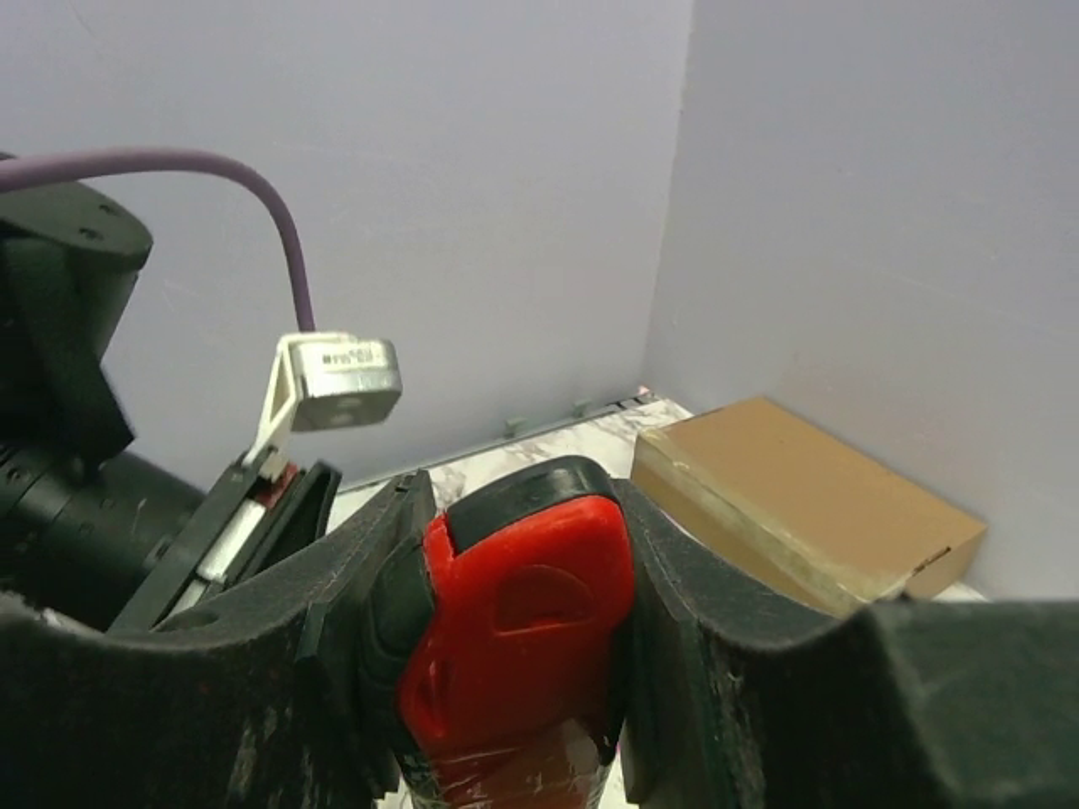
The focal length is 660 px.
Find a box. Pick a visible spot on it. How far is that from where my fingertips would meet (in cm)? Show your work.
Where the fingertips would meet: at (518, 496), depth ≈ 14.9 cm
Box: at (803, 513), depth ≈ 56.8 cm
Ahead = object depth - fingertip depth = 56.8 - 14.9 = 41.9 cm
Right of the fingertips ≈ 22.9 cm
Down from the fingertips ≈ 7.0 cm
Straight-line distance = √(ahead² + right² + down²) = √(41.9² + 22.9² + 7.0²) = 48.3 cm
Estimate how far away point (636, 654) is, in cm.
9.9
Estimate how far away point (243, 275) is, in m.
0.554
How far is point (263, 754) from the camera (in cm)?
6.4
